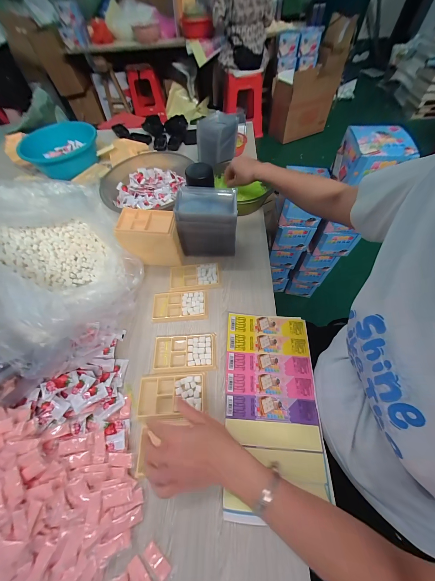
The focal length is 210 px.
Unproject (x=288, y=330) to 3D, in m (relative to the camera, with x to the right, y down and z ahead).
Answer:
(0.159, 0.089, 0.464)

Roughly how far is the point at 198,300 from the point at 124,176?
1.913ft

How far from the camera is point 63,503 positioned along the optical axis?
318 mm

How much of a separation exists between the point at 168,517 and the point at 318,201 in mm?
639

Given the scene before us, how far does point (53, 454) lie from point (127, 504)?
148 mm

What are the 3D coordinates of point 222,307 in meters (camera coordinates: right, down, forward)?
(0.012, 0.042, 0.500)

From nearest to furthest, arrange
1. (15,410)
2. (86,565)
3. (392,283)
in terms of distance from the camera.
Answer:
(392,283)
(86,565)
(15,410)

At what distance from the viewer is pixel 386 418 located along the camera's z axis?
8.96 inches

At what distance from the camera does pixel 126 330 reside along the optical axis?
488 millimetres

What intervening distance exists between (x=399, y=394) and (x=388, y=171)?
28.8 cm

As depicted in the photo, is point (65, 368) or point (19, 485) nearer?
point (19, 485)

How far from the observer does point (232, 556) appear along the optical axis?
0.977ft

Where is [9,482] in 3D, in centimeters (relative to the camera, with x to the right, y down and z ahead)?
(-31.5, 29.1, 31.2)

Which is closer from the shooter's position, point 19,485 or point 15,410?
point 19,485

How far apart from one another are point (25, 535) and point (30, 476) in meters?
0.068

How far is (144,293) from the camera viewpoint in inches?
21.21

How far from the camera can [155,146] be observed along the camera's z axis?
89.5cm

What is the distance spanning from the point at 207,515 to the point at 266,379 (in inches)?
8.90

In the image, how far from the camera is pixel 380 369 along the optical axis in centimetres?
24.0

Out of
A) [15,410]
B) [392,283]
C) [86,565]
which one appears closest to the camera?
[392,283]

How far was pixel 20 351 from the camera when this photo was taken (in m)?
0.365

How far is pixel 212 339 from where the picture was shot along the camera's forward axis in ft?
1.498

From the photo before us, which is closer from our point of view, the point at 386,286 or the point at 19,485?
the point at 386,286
